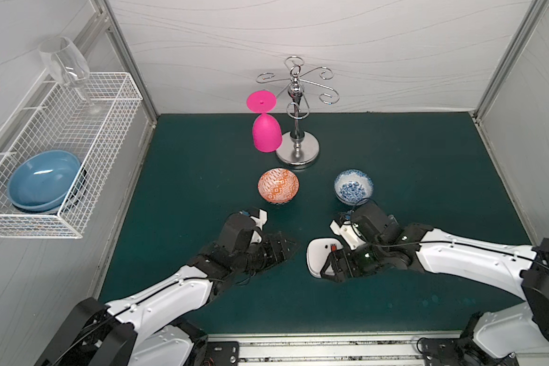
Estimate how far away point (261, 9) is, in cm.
96.3
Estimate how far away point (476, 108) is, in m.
1.250
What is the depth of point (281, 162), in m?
1.096
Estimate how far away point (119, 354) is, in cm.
41.3
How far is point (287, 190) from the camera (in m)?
1.020
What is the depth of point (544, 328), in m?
0.460
